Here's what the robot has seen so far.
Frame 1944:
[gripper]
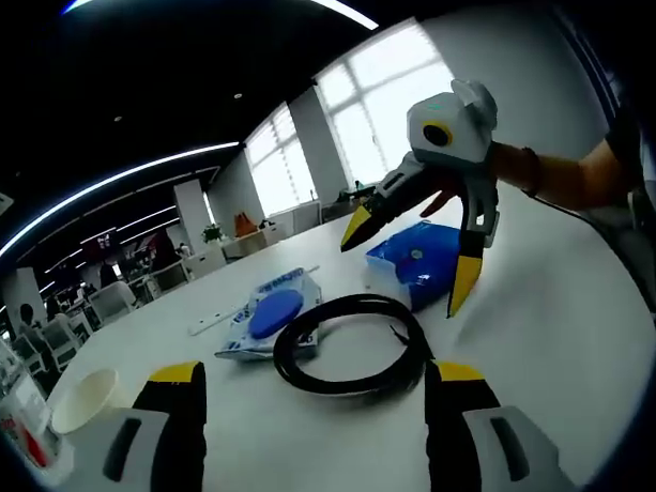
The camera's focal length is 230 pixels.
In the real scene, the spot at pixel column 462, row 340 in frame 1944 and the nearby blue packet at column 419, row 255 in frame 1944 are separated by 11.3 cm, point to point.
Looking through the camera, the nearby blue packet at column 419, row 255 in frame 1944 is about 24.3 cm away.
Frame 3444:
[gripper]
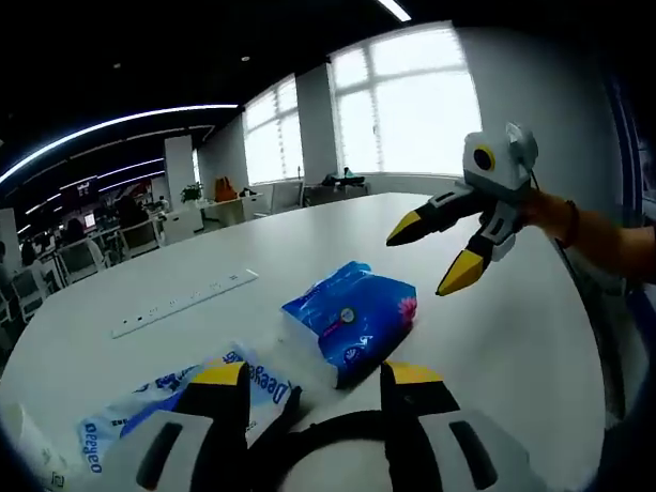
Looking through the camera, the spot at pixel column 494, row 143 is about 16.6 cm away.
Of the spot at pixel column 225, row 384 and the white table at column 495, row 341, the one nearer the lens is the spot at pixel column 225, row 384.
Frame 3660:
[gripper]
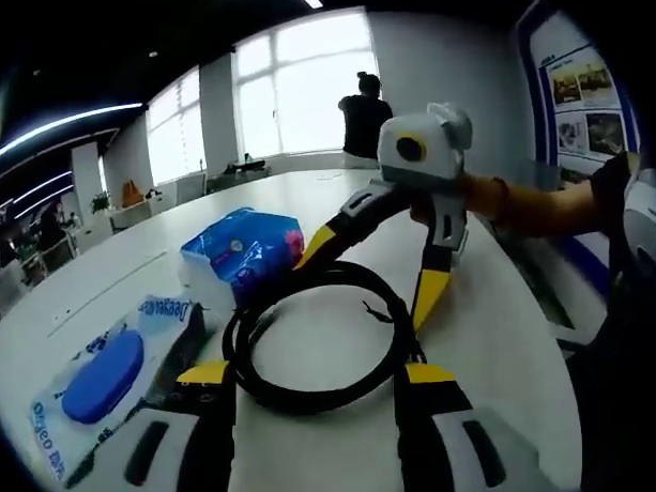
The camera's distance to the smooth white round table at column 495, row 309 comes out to 16.0 cm.
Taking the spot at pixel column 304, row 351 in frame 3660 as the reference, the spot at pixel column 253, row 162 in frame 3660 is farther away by 213.3 cm.
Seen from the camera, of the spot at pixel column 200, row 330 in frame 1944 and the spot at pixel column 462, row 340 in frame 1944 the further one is the spot at pixel column 200, row 330 in frame 1944.
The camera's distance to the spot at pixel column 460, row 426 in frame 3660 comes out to 4.4 cm.
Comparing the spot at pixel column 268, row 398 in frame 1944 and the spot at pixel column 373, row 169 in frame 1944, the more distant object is the spot at pixel column 373, row 169 in frame 1944.
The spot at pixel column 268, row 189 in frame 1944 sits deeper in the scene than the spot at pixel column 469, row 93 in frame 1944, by 409.5 cm.
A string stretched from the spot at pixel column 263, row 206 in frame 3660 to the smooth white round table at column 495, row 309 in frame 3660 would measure 58.9 cm.
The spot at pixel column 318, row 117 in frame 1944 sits 286.4 cm from the camera.
